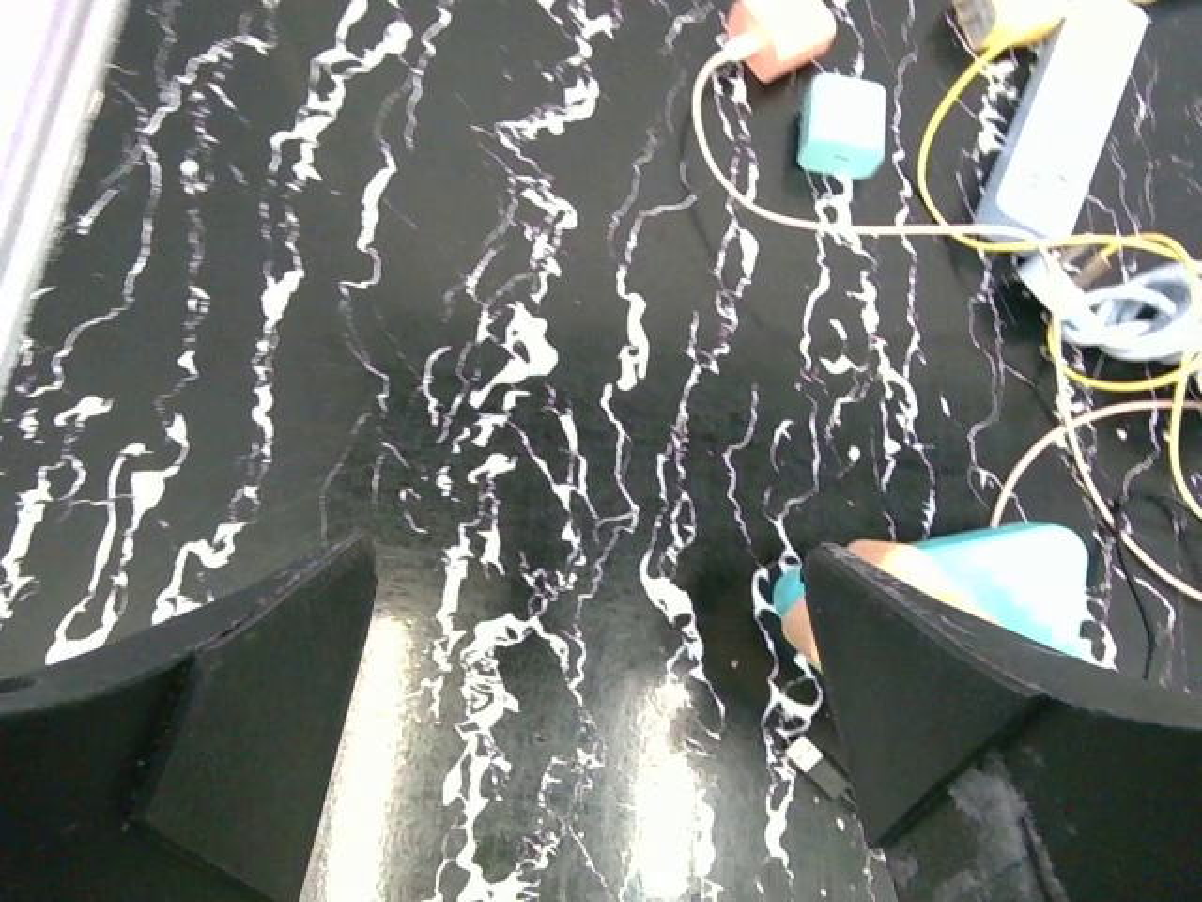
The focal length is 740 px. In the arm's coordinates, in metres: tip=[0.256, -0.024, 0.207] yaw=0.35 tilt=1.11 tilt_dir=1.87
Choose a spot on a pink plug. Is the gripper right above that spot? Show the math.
Pink plug: at (795, 29)
Spot straight below the gripper: (550, 602)
Offset right in the picture ≈ 0.123 m
Offset up in the picture ≈ 0.307 m
Picture right, in the arm's axes = (cos(yaw), sin(yaw)) = (cos(0.35), sin(0.35)) = (0.939, 0.343)
Picture up, in the arm's axes = (-sin(yaw), cos(yaw)) = (-0.343, 0.939)
Move = offset right × picture right + offset up × picture up = 0.123 × (0.939, 0.343) + 0.307 × (-0.343, 0.939) = (0.010, 0.330) m
New position = tip + move = (0.256, -0.024) + (0.010, 0.330) = (0.266, 0.306) m
Distance to move = √(0.010² + 0.330²) = 0.330 m
Lined up (within 0.02 m)? 0.330 ≥ 0.02, so no
